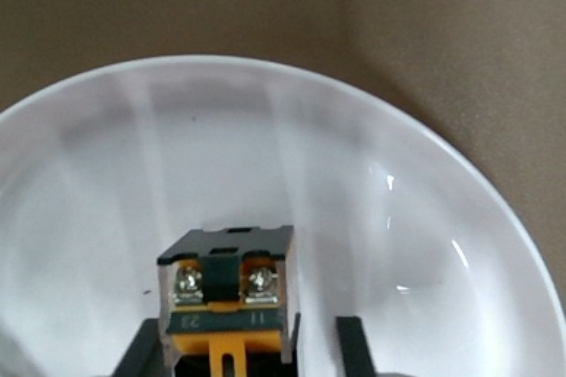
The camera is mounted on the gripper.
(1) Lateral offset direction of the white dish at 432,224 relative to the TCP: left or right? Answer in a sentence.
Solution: From the hand's current position, the white dish at 432,224 is to the right.
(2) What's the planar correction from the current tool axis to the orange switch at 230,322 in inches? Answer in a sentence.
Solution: The end effector points straight at the orange switch at 230,322 after shifting 0.1 inches left and 1.0 inches up.
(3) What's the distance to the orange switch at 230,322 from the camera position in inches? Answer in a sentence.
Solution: The orange switch at 230,322 lies at roughly 4.8 inches from the camera.
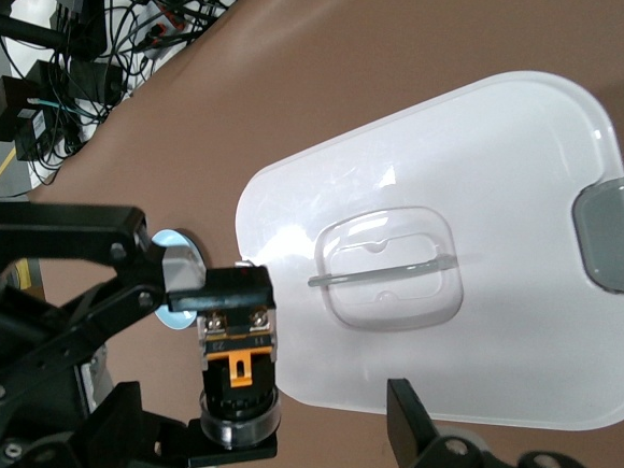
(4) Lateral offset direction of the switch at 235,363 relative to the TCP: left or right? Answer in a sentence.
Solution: From the hand's current position, the switch at 235,363 is to the left.
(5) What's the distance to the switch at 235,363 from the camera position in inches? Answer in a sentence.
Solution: The switch at 235,363 lies at roughly 6.4 inches from the camera.
